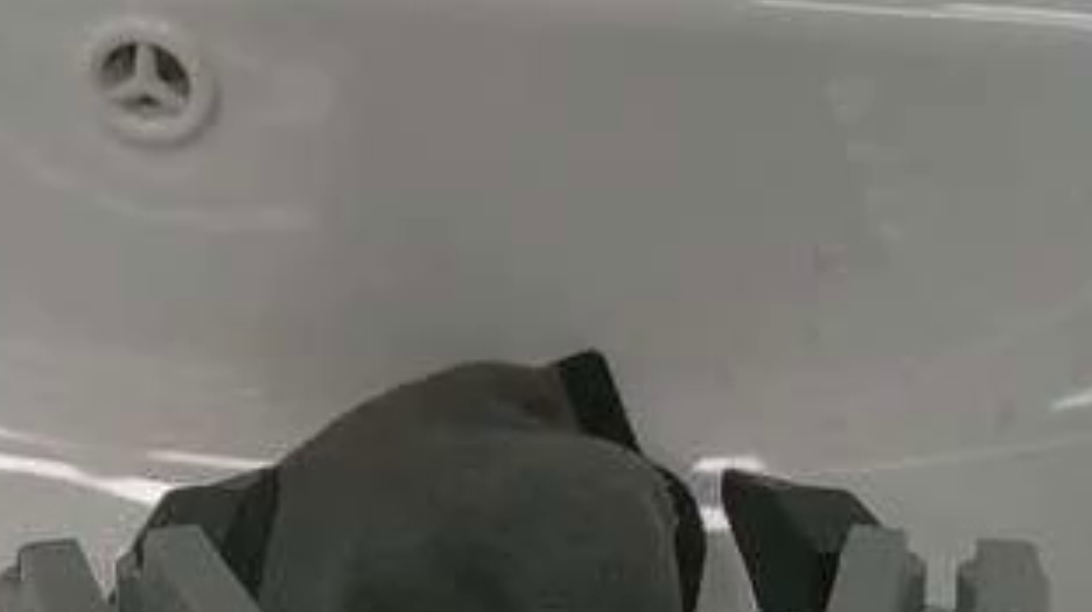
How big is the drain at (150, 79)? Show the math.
Physical size ≈ 2.6 cm
Edge pixels: (134, 19), (169, 143)
Size in the image = √((169 - 134)² + (143 - 19)²) = 129 px
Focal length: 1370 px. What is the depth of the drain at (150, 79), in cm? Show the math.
Depth = focal length · physical size / size in the image = 1370 · 2.6 / 129 = 27.6 cm
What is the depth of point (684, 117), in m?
0.26
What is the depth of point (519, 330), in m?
0.29
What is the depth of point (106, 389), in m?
0.31
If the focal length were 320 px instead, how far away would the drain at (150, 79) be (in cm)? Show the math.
Depth = focal length · physical size / size in the image = 320 · 2.6 / 129 = 6.4 cm
